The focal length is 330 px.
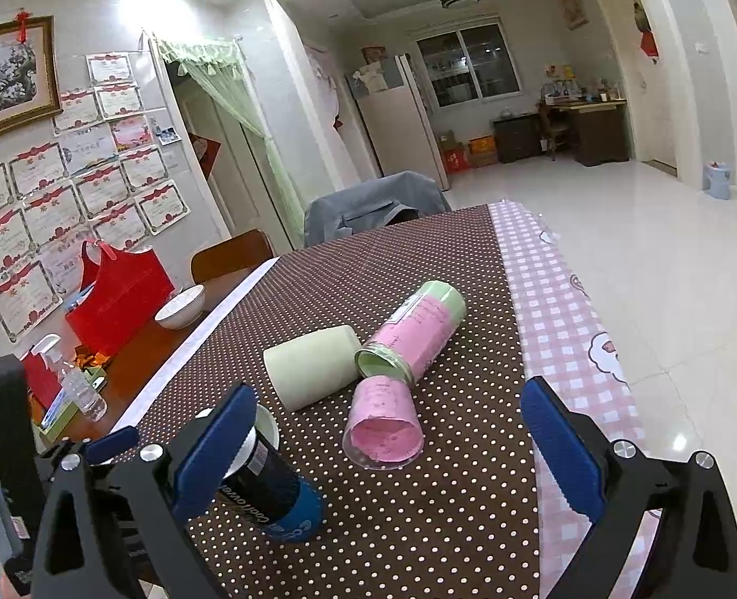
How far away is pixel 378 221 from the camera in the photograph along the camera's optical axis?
1.080m

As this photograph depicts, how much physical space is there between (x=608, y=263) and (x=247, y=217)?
2.582m

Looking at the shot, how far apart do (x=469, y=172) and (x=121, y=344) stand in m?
4.417

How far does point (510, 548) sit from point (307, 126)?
2615mm

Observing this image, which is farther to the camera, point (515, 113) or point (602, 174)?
point (515, 113)

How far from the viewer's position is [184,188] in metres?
1.476

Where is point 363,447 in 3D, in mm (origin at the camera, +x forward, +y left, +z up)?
(266, 5, -127)

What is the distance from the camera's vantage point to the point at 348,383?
37.0cm

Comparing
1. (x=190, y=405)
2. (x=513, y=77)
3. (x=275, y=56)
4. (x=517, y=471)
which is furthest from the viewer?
(x=513, y=77)

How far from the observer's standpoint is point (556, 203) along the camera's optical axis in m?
2.392

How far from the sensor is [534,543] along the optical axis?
15.9 cm

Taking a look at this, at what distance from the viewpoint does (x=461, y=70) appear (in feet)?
12.993

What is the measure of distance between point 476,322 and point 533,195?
2.887 meters

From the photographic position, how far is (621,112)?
2.456 meters

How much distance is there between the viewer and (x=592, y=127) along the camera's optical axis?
8.760ft

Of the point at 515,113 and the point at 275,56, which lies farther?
the point at 515,113

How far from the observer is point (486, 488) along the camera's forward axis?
216 mm

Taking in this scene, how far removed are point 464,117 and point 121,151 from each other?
461.9 cm

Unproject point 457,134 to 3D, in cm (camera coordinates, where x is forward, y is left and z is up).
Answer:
(446.2, -133.0, 249.7)

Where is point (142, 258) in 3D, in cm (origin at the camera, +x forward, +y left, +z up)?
(99.9, 82.2, 13.9)

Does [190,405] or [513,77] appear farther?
[513,77]

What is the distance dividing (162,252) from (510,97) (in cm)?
490.2

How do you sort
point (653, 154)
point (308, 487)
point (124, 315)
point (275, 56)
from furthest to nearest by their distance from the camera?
point (653, 154), point (275, 56), point (124, 315), point (308, 487)
